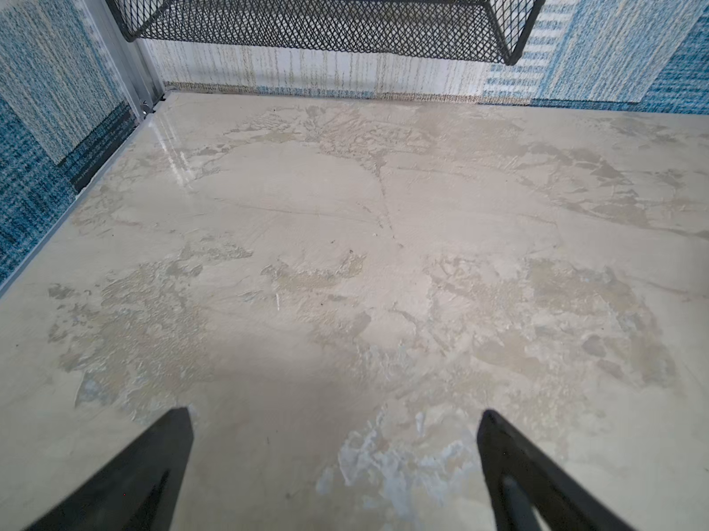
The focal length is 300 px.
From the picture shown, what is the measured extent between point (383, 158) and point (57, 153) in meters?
0.333

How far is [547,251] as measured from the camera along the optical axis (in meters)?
0.234

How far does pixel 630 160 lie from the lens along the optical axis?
308mm

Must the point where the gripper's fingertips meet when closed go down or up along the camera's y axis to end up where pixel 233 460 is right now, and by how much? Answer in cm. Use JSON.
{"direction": "down", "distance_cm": 4.1}

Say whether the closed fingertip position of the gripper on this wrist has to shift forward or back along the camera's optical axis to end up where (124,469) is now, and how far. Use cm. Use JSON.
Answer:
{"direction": "back", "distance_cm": 2.8}

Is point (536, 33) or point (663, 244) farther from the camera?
point (536, 33)

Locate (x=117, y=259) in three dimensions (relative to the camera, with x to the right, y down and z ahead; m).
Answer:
(-0.176, -0.005, 0.208)

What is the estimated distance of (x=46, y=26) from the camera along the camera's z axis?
25.9 centimetres

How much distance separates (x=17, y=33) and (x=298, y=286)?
33.2cm

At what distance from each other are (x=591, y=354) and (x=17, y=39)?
1.645 ft

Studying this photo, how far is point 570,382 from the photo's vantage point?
0.179m

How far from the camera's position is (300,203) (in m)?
0.252

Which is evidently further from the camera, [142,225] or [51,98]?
[51,98]

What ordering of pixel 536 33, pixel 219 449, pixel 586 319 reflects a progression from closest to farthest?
pixel 219 449
pixel 586 319
pixel 536 33

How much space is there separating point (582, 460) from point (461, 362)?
0.066 m

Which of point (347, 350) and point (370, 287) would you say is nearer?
point (347, 350)

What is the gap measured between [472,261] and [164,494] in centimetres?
20.9

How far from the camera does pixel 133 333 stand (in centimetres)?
17.7

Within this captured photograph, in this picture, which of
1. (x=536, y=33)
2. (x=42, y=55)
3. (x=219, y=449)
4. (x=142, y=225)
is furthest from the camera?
(x=536, y=33)

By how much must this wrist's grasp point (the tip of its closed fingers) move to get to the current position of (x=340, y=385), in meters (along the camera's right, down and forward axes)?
(-0.001, 0.014, 0.074)

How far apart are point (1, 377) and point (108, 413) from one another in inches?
2.84

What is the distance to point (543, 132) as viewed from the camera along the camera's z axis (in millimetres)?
332

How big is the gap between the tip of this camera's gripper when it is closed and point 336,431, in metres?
0.069

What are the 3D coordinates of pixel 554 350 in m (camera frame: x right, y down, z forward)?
(0.119, 0.047, 0.189)

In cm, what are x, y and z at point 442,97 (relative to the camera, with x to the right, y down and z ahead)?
(10.6, -19.3, 36.6)

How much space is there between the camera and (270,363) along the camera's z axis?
0.567 ft

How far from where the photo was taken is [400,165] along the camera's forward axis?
0.943ft
